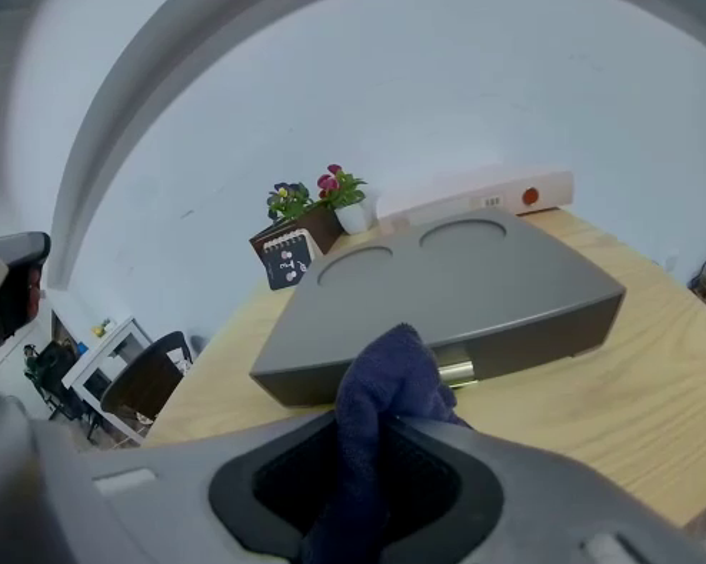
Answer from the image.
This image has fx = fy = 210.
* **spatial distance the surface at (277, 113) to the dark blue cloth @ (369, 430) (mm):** 657
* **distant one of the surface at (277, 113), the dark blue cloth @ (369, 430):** surface at (277, 113)
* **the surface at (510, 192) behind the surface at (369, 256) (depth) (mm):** 37
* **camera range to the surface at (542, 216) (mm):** 262
